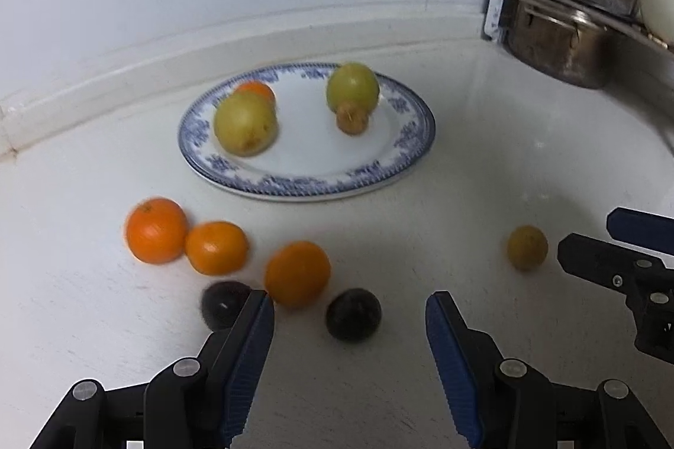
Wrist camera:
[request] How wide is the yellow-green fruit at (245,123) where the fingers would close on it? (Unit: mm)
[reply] It measures about 46 mm.
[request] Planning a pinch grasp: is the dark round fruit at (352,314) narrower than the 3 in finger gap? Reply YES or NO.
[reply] YES
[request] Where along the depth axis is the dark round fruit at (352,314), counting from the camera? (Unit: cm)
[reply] Roughly 16.0 cm.
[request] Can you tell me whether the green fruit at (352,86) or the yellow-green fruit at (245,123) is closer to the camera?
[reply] The yellow-green fruit is the nearer one.
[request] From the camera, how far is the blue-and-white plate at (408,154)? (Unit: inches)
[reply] Its depth is about 10.4 in.
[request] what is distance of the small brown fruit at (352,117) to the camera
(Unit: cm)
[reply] Depth: 28.5 cm.
